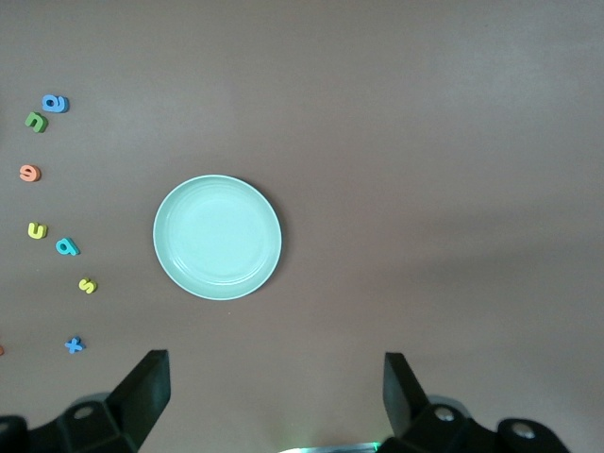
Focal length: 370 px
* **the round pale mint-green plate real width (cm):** 19.7
